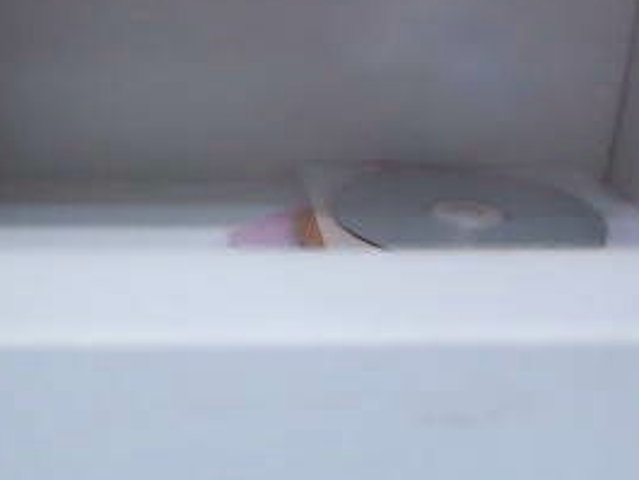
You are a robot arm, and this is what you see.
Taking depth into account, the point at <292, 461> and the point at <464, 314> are 1.9 cm apart.
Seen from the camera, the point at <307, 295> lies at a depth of 9.4 cm.
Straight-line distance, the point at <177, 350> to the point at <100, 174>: 48.1 cm.
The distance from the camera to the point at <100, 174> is 55.3 cm.
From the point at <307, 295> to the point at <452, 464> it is 1.9 cm.
